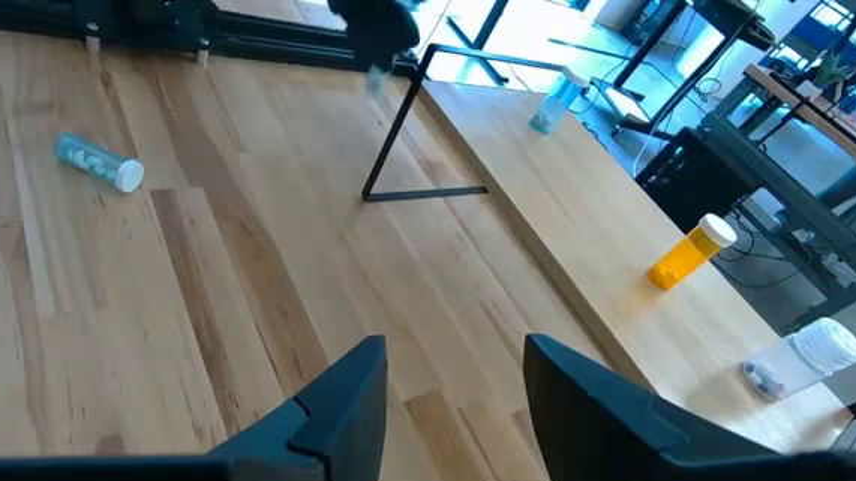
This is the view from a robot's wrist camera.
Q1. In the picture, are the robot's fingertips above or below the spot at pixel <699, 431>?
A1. above

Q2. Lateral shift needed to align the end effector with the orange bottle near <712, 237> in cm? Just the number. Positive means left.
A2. -20

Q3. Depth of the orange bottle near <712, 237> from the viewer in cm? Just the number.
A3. 34

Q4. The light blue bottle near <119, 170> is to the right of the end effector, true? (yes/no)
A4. no

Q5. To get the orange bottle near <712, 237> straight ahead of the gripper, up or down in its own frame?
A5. down

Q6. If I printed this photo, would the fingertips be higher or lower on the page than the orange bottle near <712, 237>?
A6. lower

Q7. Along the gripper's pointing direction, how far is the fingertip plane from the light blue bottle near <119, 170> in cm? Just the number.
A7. 30

